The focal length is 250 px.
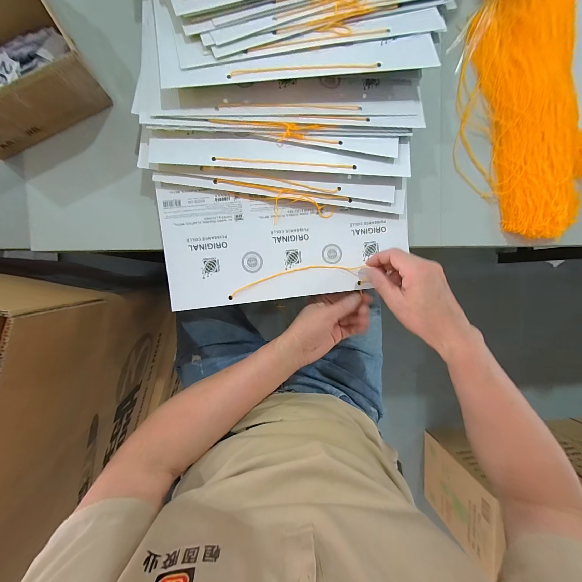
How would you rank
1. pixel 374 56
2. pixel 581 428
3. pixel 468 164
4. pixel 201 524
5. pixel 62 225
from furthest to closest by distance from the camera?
1. pixel 581 428
2. pixel 468 164
3. pixel 62 225
4. pixel 374 56
5. pixel 201 524

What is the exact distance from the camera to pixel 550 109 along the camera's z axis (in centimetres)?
36.0

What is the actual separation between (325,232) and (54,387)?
0.399 metres

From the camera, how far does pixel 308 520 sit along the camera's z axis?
0.768ft

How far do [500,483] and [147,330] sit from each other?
2.049 feet

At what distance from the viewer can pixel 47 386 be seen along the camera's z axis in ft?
0.993

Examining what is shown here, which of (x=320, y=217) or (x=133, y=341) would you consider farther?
(x=133, y=341)

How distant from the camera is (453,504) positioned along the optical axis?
40.25 inches

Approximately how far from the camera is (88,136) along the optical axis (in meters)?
0.329

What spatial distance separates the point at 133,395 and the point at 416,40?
807 mm

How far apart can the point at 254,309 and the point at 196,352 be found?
67.8 cm

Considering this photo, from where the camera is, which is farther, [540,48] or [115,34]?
[540,48]

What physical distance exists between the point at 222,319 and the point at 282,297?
0.231 metres

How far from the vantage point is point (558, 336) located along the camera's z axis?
4.222ft

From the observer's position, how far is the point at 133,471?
26.2cm

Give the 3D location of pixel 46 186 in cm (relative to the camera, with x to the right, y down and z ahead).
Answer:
(-30.9, -13.2, 32.0)

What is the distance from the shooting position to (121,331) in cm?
44.3

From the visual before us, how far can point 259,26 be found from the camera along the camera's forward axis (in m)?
0.294

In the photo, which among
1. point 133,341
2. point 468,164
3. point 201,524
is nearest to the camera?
point 201,524

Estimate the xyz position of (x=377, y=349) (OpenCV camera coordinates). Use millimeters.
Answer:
(174, 118, 509)

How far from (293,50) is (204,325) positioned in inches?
17.34

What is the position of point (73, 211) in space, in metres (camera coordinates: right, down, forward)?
(-0.295, -0.108, 0.343)

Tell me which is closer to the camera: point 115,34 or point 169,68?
point 169,68
